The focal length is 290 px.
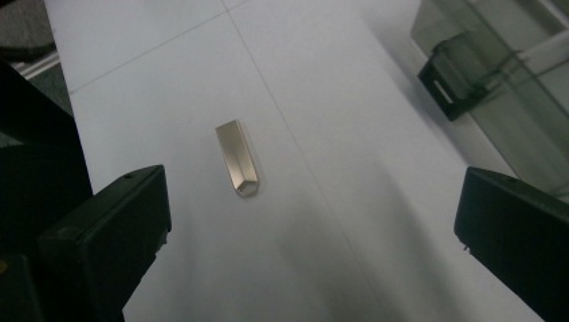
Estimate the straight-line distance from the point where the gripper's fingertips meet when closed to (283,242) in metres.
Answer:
0.037

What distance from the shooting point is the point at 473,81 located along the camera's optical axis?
106mm

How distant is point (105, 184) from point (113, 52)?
81 millimetres

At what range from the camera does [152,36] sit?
0.568 feet

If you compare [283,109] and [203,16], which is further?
[203,16]

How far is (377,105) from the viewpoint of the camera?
0.462 ft

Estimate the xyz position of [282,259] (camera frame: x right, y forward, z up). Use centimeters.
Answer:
(-0.1, 13.0, -4.4)

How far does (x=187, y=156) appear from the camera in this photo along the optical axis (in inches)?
5.91

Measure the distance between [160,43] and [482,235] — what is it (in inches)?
7.12

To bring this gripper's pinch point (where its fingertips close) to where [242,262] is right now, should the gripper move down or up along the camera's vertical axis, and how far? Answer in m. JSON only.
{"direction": "down", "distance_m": 0.040}

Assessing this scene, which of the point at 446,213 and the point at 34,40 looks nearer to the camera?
the point at 446,213

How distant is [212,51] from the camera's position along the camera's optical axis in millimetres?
164

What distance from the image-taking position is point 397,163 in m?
0.133

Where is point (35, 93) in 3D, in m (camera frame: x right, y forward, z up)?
(-0.253, 0.295, 0.069)

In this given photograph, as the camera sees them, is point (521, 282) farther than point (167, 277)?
No

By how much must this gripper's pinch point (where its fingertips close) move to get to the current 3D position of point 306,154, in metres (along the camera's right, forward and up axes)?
(0.002, 0.028, 0.009)

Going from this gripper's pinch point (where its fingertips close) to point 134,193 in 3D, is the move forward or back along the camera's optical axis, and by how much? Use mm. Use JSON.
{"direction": "back", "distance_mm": 39}

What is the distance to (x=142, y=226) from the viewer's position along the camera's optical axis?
7.6cm

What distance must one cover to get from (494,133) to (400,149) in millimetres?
37

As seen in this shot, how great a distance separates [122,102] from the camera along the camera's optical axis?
165 mm

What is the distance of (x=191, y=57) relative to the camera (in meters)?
0.165

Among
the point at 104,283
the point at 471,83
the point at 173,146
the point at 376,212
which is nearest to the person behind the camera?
the point at 104,283

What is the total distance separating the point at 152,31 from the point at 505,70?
178 millimetres

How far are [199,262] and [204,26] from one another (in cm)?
13.0

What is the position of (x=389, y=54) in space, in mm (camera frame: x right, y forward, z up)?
(53, 146, 54)

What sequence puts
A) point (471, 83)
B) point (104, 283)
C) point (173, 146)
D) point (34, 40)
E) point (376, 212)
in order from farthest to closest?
1. point (34, 40)
2. point (173, 146)
3. point (376, 212)
4. point (471, 83)
5. point (104, 283)

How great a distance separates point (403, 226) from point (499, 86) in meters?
0.064
